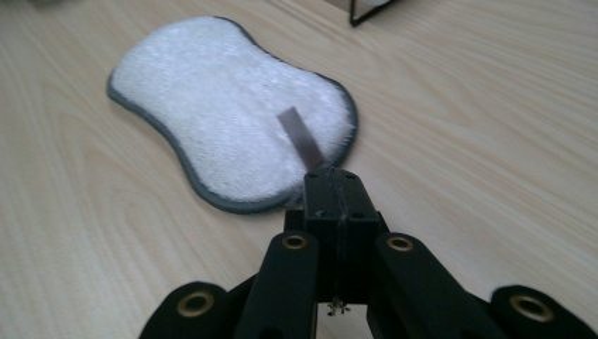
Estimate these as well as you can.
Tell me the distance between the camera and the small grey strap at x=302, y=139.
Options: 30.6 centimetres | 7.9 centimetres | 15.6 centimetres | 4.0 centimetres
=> 15.6 centimetres
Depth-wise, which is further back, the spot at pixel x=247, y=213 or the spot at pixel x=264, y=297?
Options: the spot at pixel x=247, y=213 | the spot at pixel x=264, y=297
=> the spot at pixel x=247, y=213
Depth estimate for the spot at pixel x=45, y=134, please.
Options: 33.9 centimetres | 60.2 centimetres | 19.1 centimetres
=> 19.1 centimetres
